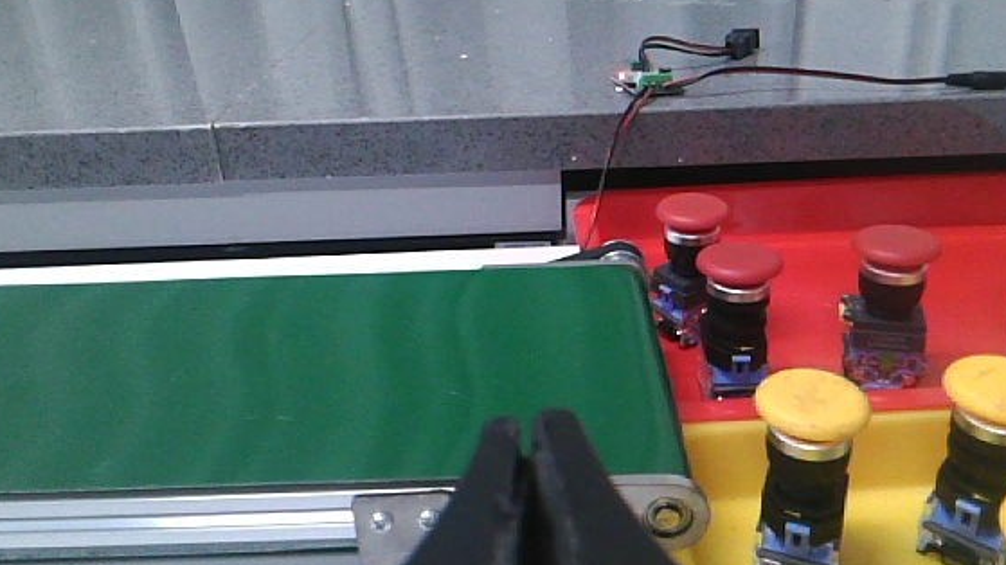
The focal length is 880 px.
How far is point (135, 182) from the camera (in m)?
0.576
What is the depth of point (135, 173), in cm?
57.2
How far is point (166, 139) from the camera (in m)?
0.562
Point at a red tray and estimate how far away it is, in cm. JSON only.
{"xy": [985, 216], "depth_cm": 59.7}
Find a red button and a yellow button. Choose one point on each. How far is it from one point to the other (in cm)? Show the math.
Red button: at (733, 263), depth ~ 39.9 cm
Yellow button: at (812, 405), depth ~ 30.5 cm
Gap across the image ~ 4.6 cm
Depth gap = 39.9 - 30.5 = 9.4 cm
Total distance = sqrt(gap across the image**2 + depth gap**2) = sqrt(4.6**2 + 9.4**2) = 10.5 cm
